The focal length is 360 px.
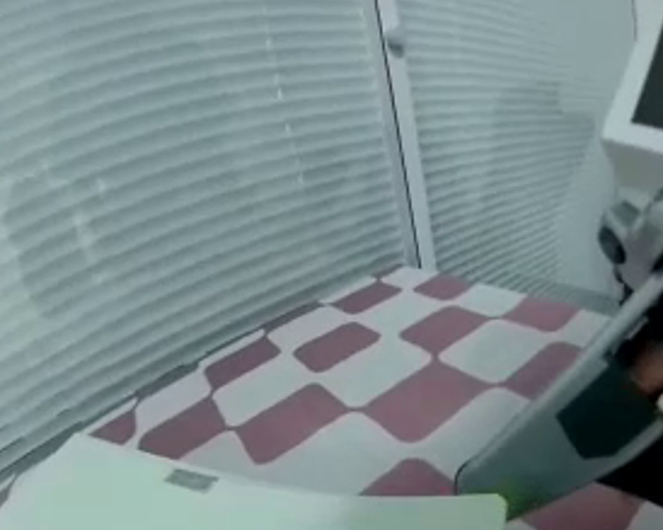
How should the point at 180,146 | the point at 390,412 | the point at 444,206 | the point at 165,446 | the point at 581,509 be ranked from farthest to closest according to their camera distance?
the point at 444,206 → the point at 180,146 → the point at 165,446 → the point at 390,412 → the point at 581,509

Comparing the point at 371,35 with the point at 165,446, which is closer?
the point at 165,446

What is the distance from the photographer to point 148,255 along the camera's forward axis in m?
0.438

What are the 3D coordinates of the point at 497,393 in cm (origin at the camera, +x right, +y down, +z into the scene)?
(12.5, 9.5, 24.6)

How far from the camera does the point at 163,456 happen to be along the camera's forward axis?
0.291 m

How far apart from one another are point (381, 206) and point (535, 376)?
1.299 feet

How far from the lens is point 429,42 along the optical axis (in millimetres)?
582

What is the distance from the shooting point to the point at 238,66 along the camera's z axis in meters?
0.461

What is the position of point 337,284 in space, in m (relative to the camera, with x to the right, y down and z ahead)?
(0.009, 0.029, 0.568)

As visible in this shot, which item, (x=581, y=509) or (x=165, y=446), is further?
(x=165, y=446)

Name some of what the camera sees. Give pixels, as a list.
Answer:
- blinds [10, 187]

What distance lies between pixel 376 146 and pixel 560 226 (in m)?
0.602

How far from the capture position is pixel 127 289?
0.428 meters

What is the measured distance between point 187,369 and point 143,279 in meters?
0.117

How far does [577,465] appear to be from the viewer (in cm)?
7.8

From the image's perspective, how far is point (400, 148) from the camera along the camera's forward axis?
0.577 meters

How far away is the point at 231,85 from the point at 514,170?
575 millimetres

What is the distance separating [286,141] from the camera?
505 millimetres
